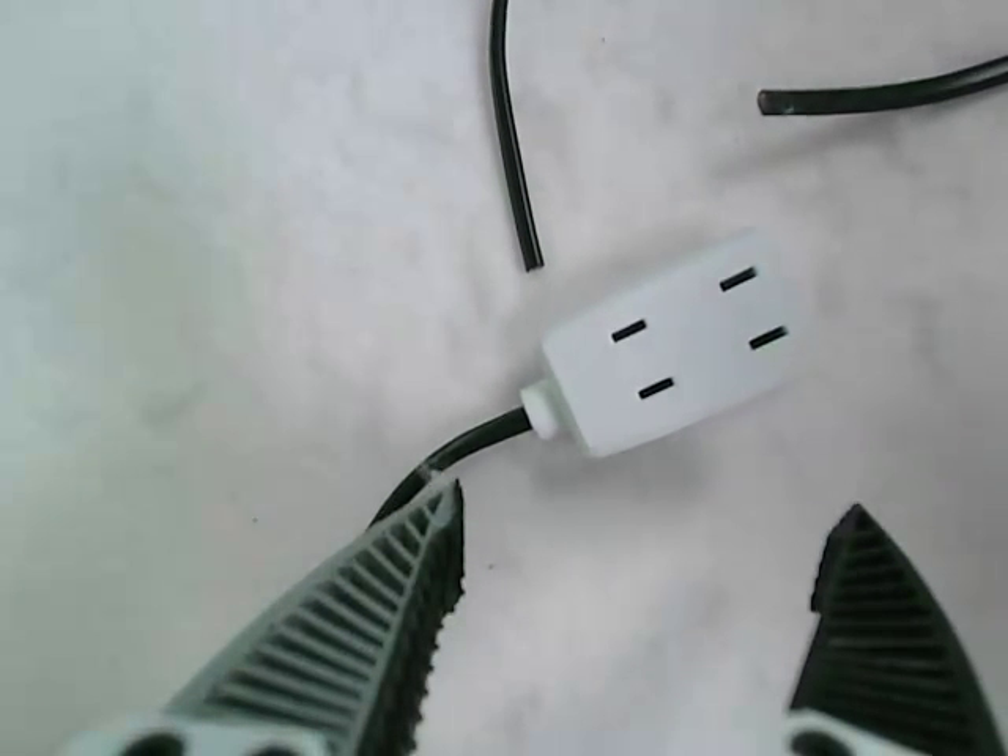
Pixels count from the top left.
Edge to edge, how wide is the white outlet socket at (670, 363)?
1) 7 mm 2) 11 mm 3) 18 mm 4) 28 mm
4
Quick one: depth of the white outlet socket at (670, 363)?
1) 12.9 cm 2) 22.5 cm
1
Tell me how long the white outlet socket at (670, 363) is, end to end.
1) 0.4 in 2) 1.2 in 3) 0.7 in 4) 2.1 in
4
